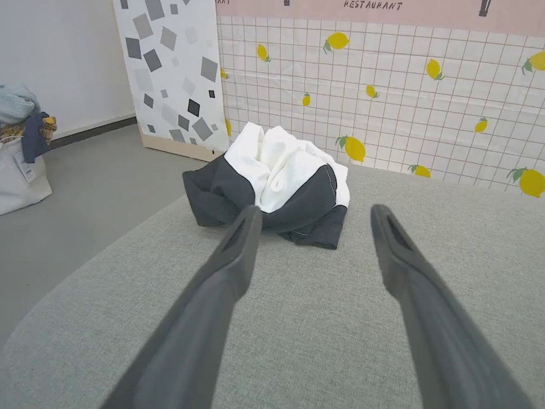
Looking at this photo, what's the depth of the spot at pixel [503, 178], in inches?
Maybe 31.9 in.
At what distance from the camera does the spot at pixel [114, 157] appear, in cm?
The spot at pixel [114, 157] sits about 147.9 cm away.
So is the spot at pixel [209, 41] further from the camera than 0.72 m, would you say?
Yes
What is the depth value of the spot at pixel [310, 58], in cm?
Around 92.6 cm.
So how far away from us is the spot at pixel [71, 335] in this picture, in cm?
About 27.0 cm.
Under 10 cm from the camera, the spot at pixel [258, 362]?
No
